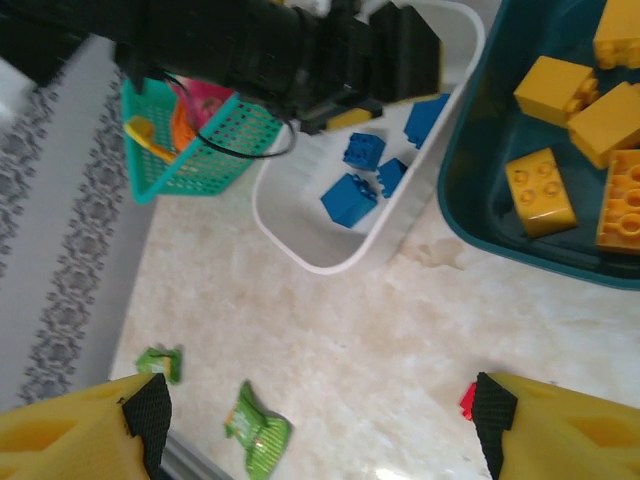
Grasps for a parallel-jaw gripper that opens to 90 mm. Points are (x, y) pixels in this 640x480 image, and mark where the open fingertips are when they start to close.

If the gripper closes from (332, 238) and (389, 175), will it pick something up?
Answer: Yes

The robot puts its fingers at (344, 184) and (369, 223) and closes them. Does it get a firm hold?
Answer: Yes

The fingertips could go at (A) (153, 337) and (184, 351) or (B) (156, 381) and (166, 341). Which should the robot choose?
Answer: B

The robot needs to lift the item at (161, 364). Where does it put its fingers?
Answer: [[160, 377], [168, 345]]

